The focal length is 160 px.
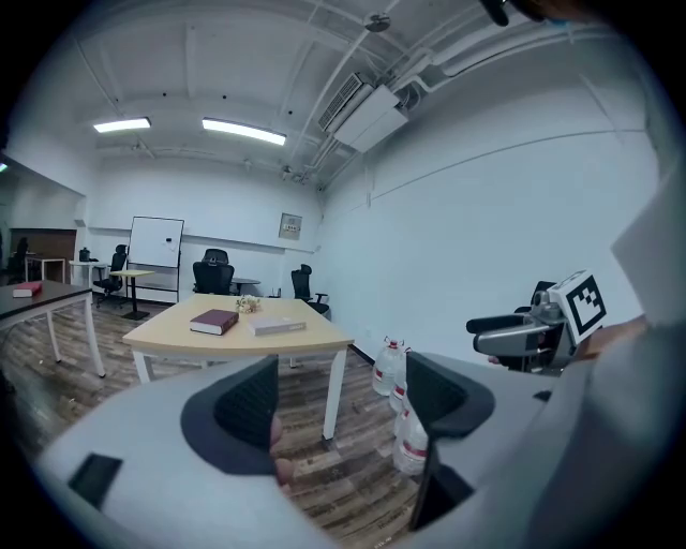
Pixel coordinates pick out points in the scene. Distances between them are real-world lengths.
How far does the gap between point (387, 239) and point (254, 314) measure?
153.5cm

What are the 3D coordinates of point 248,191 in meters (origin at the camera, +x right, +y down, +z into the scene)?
(-1.965, -1.742, 2.810)

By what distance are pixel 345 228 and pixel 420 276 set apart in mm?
1616

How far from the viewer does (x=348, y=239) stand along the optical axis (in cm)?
251.5

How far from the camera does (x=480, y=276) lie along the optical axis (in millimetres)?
947

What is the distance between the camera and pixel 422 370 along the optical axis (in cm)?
7.0

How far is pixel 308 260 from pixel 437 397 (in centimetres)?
370.1

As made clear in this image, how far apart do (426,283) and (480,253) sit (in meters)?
0.522

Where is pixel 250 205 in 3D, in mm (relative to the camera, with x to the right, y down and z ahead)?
(-1907, -1444, 2871)

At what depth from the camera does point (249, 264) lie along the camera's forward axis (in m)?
3.064

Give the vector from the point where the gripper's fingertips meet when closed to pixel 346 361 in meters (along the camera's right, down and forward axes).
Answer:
(0.028, 1.002, 1.732)

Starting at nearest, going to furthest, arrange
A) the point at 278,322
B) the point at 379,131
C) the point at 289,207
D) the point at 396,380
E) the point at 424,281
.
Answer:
the point at 278,322 → the point at 396,380 → the point at 424,281 → the point at 379,131 → the point at 289,207

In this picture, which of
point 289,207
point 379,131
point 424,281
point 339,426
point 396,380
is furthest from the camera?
point 289,207

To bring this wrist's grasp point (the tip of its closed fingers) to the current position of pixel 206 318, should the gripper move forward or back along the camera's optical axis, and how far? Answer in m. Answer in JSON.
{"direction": "forward", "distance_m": 0.475}

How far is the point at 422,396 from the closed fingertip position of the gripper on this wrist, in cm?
5.5

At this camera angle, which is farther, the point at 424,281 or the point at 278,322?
the point at 424,281

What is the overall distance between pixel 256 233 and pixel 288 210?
0.848 meters

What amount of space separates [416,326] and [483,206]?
3.785ft

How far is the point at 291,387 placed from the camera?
1.236m

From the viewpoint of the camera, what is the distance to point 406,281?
1.532m

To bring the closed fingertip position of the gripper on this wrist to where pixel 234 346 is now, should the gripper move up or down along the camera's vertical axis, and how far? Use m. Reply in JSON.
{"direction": "down", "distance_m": 0.211}

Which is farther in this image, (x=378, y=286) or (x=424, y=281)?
(x=378, y=286)

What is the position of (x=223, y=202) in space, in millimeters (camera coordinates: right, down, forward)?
(-2382, -1466, 2597)

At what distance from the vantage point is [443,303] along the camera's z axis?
1.187 metres

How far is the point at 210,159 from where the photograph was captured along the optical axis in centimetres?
229.6

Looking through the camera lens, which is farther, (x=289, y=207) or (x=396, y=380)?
(x=289, y=207)

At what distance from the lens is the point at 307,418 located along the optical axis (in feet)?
3.018
